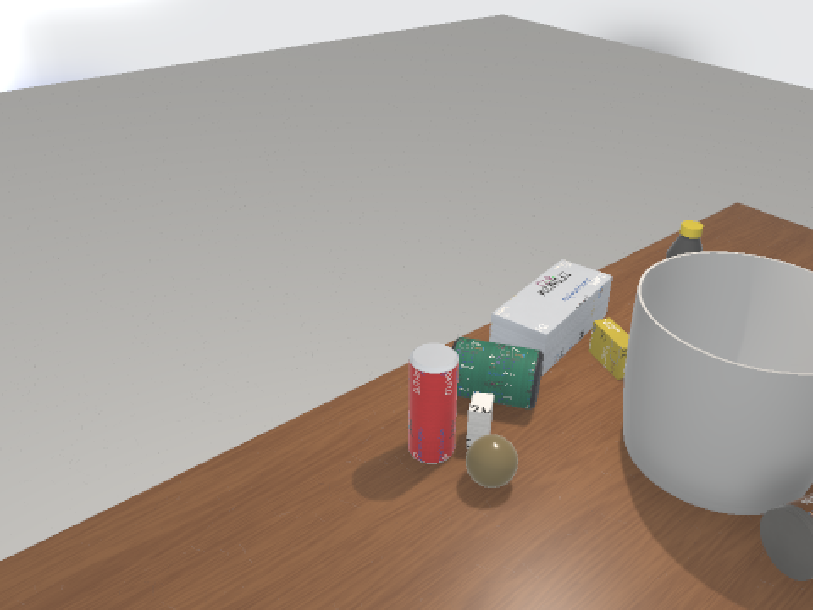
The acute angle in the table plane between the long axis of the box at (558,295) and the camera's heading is 38 deg.
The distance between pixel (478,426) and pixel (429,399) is 0.09 m.
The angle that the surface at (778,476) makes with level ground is 84 deg.
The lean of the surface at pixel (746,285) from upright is 1 deg.
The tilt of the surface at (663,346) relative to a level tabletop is 90 deg.
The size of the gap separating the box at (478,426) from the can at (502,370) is 0.03 m.
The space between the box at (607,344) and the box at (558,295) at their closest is 0.02 m.
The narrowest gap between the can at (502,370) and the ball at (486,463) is 0.08 m.
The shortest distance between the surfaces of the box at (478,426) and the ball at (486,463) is 0.02 m.
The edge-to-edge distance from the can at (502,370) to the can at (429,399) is 0.05 m.
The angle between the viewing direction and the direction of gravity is 58 deg.
